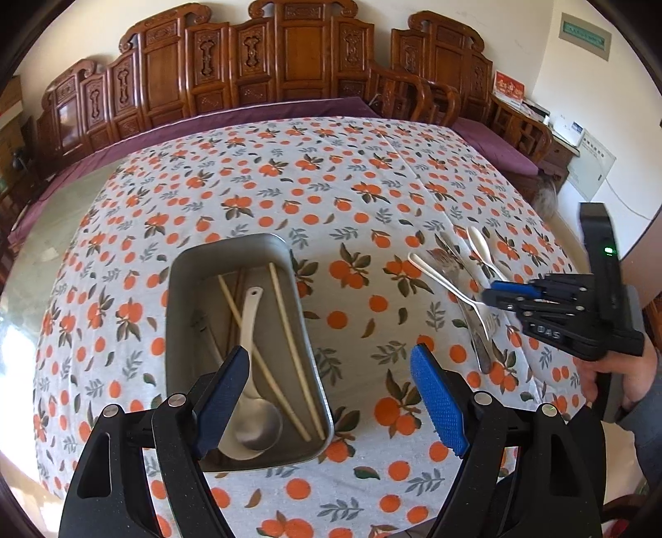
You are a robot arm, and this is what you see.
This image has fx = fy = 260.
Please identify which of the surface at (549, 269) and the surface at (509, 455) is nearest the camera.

surface at (509, 455)

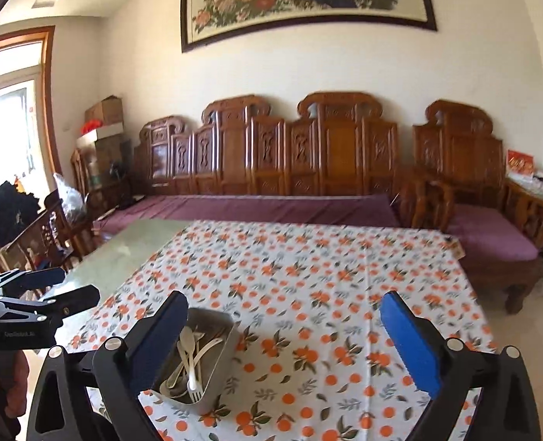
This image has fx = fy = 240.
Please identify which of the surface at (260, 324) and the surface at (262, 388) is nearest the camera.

surface at (262, 388)

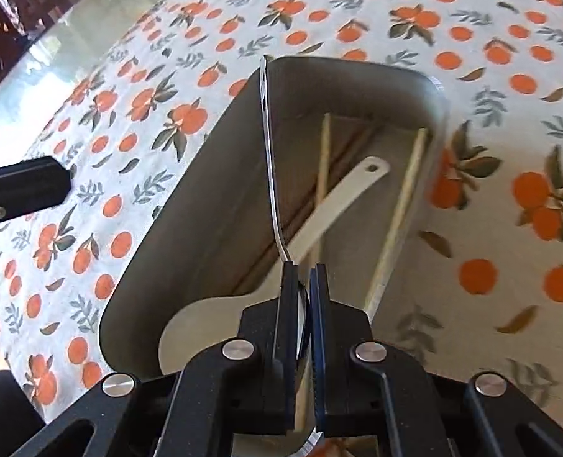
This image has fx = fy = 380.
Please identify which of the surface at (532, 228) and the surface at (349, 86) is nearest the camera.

surface at (532, 228)

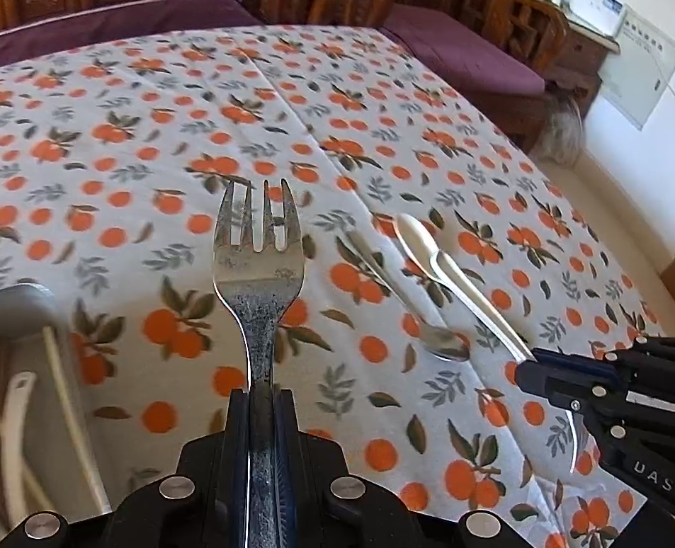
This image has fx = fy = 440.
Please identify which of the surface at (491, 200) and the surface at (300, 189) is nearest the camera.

surface at (300, 189)

